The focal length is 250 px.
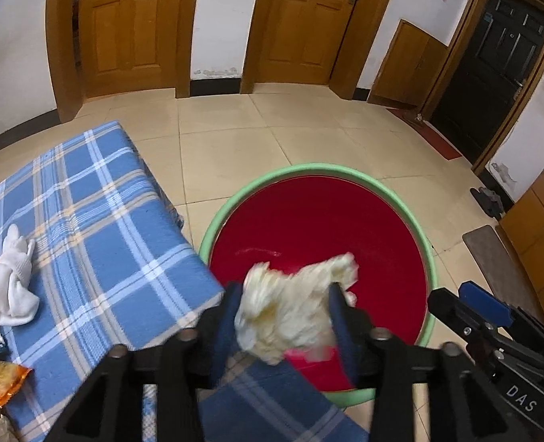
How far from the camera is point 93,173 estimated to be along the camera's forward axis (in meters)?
0.204

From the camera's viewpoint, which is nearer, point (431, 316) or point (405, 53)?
point (431, 316)

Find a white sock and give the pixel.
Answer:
(9, 281)

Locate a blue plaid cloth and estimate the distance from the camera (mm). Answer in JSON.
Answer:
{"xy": [102, 215], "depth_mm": 177}

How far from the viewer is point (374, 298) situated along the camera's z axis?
0.327 metres

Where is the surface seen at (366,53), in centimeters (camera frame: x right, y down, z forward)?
(72.9, -135.3, 153.2)

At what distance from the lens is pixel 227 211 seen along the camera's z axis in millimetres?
238

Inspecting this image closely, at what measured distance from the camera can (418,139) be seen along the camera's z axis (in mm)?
1707

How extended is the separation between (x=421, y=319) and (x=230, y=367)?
7.62 inches

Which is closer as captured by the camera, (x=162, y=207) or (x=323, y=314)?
(x=323, y=314)

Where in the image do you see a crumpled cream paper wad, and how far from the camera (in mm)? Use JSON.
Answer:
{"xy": [290, 309], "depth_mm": 119}

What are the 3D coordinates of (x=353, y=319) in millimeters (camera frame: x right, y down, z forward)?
(31, 38, 85)

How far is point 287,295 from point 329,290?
0.022 metres

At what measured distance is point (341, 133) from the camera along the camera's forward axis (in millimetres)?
1453

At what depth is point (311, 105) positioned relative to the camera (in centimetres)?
163.7

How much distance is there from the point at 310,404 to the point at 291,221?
247 mm

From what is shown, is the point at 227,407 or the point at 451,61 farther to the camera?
the point at 451,61

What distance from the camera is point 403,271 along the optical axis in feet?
0.872

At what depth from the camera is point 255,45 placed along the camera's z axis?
131.5 centimetres

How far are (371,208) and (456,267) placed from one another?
3.310 ft
